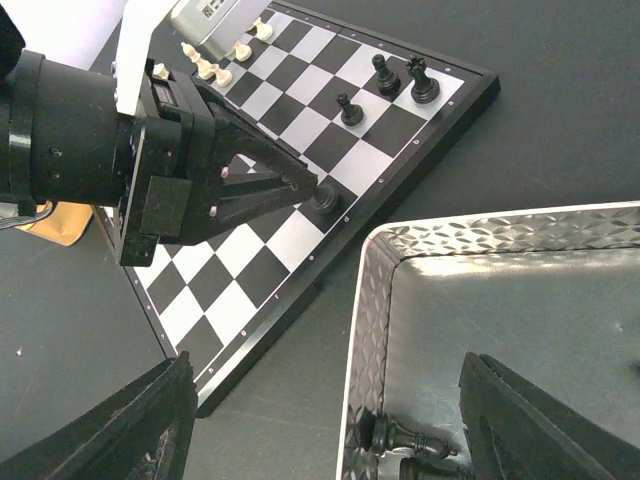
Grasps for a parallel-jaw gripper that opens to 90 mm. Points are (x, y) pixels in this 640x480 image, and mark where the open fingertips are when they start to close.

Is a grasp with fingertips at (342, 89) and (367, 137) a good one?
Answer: Yes

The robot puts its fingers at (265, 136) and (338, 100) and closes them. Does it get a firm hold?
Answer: No

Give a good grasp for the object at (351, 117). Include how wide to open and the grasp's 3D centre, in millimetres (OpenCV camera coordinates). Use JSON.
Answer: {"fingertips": [[311, 133], [394, 93]], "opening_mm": 62, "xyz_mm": [24, -86, 265]}

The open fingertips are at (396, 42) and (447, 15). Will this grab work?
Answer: No

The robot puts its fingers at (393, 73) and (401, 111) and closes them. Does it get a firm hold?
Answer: No

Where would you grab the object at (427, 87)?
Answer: [[398, 100], [454, 74]]

